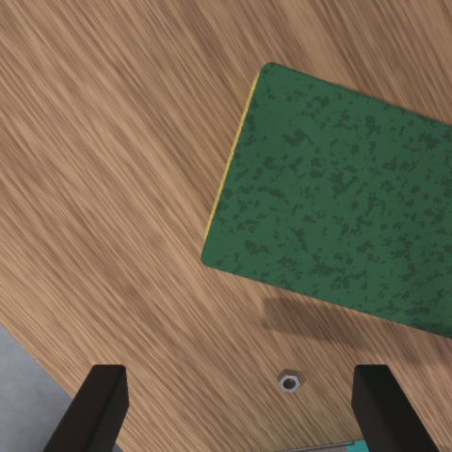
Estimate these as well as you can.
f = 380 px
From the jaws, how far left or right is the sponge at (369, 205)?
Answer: 4.5 cm right.
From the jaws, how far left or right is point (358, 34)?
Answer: 4.7 cm right.
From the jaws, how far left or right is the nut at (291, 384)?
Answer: 2.7 cm right.
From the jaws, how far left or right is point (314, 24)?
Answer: 2.9 cm right.
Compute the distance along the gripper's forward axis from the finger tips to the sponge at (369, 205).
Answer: 3.3 cm.
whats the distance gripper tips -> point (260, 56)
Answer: 12.2 cm.
